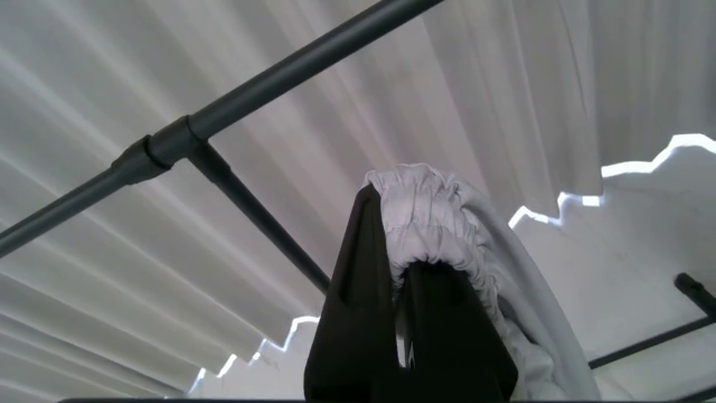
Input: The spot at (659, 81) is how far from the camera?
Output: 1.11 m.
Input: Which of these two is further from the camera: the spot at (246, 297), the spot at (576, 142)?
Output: The spot at (246, 297).
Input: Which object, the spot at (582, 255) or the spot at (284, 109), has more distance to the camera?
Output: The spot at (582, 255).
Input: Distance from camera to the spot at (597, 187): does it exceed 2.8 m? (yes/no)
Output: No.
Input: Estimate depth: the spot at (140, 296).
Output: 1.27 m.
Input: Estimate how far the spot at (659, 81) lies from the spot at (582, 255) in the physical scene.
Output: 0.59 m.
